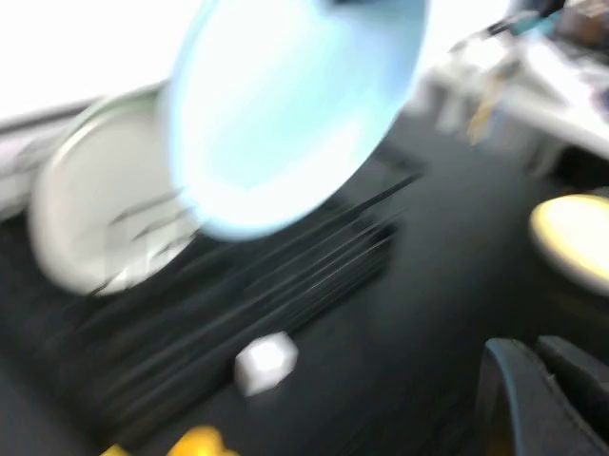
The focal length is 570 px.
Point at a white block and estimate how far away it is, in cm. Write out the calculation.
Position in the image: (267, 360)
Endpoints: (250, 344), (279, 382)
Size in the image = √((279 - 250)² + (382 - 344)²) = 48 px
Actual size ≈ 4.3 cm
Distance from the camera = focal length · actual size / size in the image = 570 · 4.3 / 48 = 51.1 cm
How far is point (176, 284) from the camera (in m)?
0.57
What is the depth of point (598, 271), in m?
0.68
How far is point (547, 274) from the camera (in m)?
0.71
